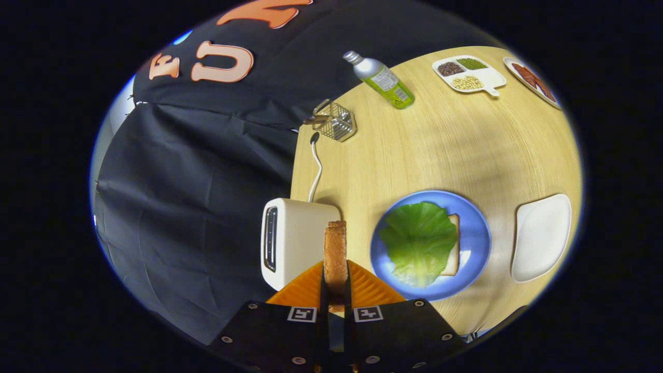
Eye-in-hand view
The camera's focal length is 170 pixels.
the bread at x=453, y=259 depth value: 18.6cm
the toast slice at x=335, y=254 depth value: 11.1cm
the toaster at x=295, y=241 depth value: 30.4cm
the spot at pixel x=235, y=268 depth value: 66.6cm
